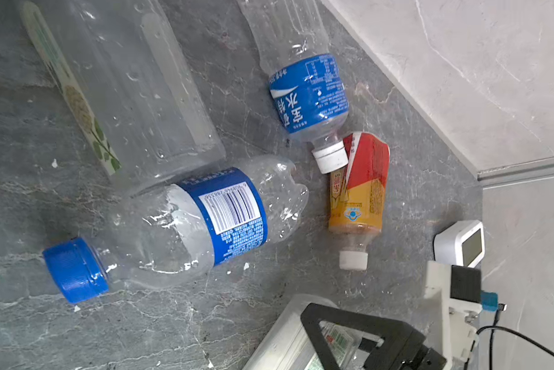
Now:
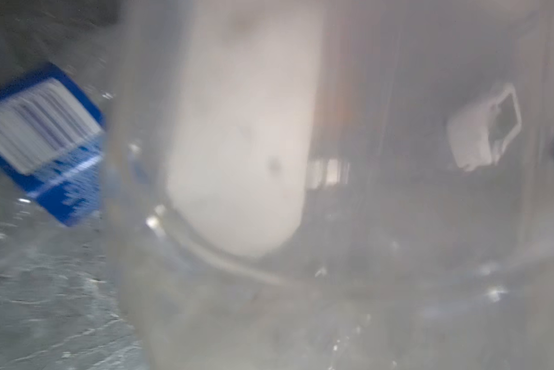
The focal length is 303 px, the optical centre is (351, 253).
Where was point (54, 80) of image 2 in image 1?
[243, 182]
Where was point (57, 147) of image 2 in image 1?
[236, 221]
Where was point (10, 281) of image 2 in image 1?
[145, 297]
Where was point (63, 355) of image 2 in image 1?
[156, 363]
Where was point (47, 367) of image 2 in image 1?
out of view
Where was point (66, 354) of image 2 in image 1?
[158, 363]
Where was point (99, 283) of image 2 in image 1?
[194, 312]
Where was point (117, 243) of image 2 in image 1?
[214, 284]
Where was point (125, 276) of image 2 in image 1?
[212, 311]
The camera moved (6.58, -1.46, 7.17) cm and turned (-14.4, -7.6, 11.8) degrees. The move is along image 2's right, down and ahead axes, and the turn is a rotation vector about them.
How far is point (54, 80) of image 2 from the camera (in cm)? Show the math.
Same point in image 1: (243, 182)
Lens distortion: small, but non-square pixels can throw off triangulation
Estimated depth ≈ 12.7 cm
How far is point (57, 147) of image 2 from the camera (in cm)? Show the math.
Same point in image 1: (236, 221)
Lens distortion: small, but non-square pixels can throw off triangulation
Estimated depth ≈ 12.5 cm
